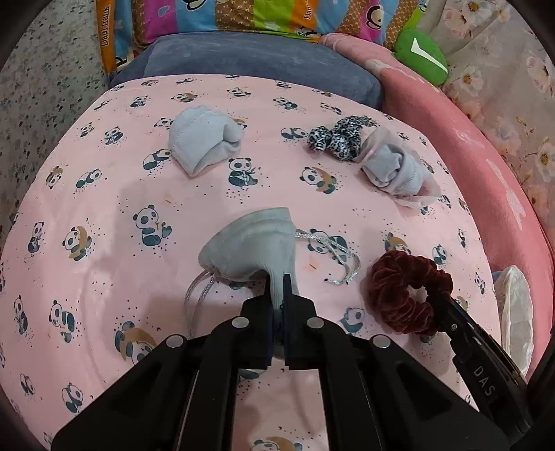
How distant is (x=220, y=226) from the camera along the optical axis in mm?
153

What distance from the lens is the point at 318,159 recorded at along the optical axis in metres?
0.215

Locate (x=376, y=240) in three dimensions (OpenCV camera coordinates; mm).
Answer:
(88, 14, 177)

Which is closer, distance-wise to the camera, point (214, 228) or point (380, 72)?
point (214, 228)

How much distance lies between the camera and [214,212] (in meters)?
0.157

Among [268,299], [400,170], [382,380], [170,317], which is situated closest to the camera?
[382,380]

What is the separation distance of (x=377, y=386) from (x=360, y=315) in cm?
10.1

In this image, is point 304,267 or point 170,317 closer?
point 170,317

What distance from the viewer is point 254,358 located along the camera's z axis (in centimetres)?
6.1

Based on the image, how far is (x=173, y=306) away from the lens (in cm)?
11.9

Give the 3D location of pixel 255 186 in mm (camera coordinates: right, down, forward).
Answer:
(-19, -32, 176)

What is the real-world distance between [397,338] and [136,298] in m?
0.197

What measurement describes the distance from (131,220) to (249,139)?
0.138 meters

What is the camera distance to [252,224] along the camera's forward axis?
0.134m

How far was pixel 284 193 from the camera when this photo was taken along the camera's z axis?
18.0 cm

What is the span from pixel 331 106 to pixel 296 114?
0.081 meters

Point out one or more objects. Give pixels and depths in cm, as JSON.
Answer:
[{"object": "leopard scrunchie", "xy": [332, 138], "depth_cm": 20.7}, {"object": "grey pouch", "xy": [253, 243], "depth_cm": 12.8}]

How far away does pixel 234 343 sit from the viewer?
0.063 meters
